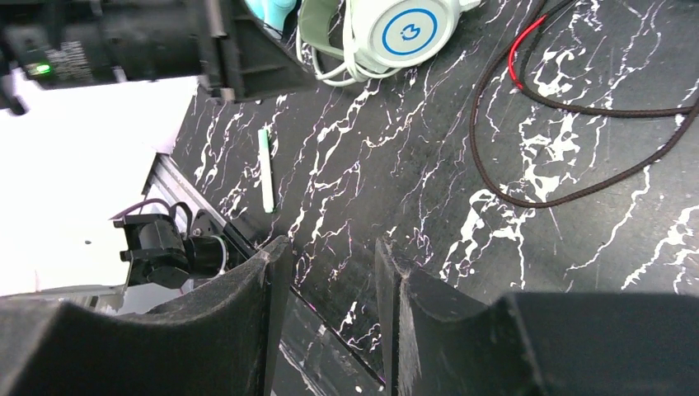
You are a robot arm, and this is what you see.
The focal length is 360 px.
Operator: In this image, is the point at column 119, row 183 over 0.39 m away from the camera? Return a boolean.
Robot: True
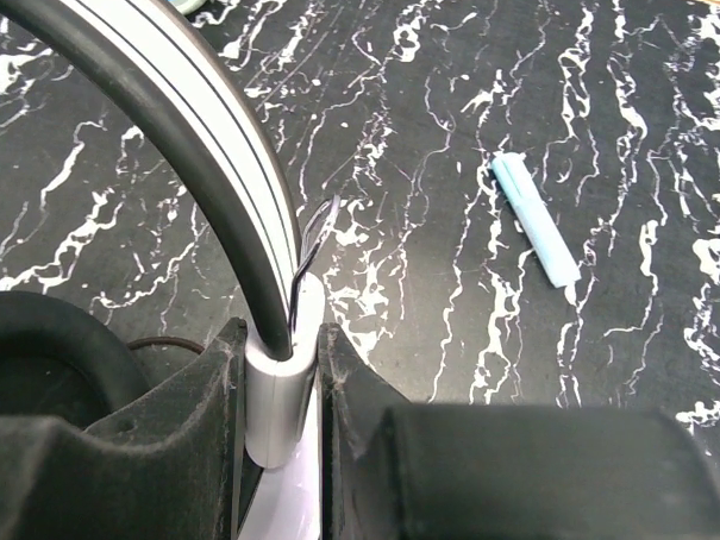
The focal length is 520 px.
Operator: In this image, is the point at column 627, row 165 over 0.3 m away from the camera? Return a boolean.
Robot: True
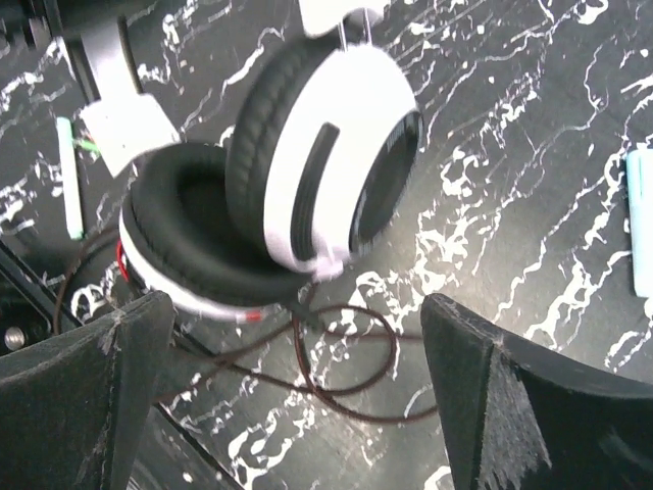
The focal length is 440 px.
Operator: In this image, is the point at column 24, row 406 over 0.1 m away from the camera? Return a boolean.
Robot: False
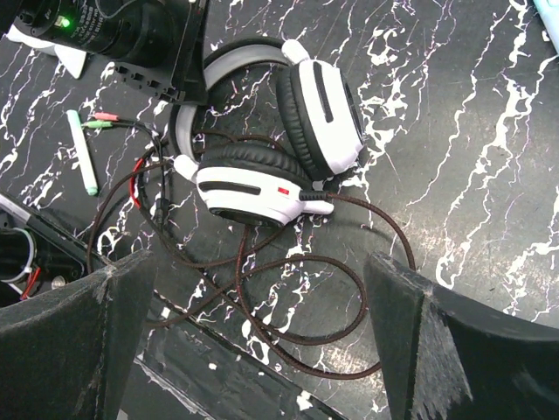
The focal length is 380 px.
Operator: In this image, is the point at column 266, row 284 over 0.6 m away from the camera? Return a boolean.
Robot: False
